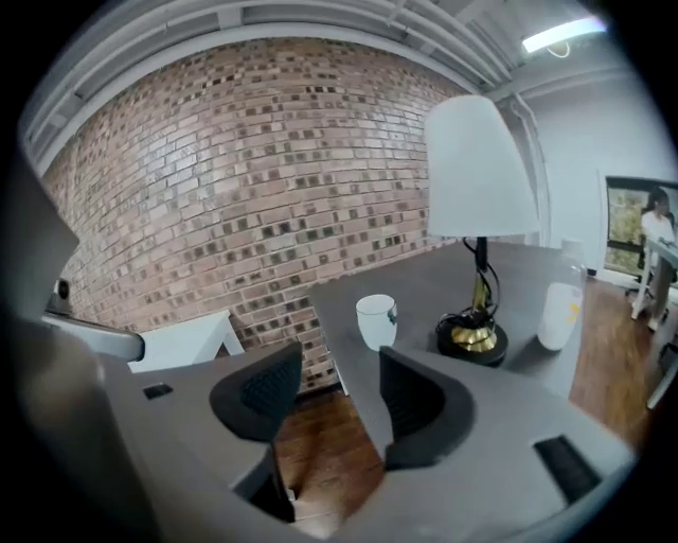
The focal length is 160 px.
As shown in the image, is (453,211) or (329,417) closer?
(453,211)

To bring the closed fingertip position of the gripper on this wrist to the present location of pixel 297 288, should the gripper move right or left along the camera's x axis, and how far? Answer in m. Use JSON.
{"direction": "left", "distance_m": 0.195}

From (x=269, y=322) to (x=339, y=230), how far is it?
557 millimetres

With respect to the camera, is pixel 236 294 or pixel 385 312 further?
pixel 236 294

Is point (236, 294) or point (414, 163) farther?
point (414, 163)

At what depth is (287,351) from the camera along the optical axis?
3.17 inches

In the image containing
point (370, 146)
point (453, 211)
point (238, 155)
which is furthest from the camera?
point (370, 146)

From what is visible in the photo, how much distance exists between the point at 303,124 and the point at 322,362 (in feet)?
4.093

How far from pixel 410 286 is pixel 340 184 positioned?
1.811 ft

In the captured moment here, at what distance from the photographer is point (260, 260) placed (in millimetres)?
654

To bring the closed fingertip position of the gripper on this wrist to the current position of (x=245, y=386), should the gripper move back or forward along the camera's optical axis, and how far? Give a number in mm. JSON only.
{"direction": "back", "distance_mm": 61}

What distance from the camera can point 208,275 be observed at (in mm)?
589

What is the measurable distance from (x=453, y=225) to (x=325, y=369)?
0.975 meters

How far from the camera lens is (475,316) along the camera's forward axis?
0.212m

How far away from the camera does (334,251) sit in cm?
75.2

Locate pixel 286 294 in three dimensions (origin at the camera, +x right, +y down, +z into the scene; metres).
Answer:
(-0.251, 0.120, 0.716)

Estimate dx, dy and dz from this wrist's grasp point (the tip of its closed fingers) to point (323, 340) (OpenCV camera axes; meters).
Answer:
(-0.084, 0.339, 0.711)

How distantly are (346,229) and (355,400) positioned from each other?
673 millimetres

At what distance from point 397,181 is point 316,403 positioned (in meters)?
1.434

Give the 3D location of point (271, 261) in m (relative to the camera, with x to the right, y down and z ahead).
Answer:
(-0.303, -0.031, 0.671)

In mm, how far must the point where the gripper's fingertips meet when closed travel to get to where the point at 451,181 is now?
234

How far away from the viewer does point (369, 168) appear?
0.730 metres

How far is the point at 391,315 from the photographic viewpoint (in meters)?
0.267

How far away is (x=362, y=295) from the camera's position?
54.4 cm

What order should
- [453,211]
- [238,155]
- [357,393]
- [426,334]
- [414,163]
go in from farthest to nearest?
[414,163], [238,155], [426,334], [357,393], [453,211]

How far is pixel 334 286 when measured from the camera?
0.685 m

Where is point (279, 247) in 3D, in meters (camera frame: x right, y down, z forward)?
(-0.268, -0.091, 0.670)
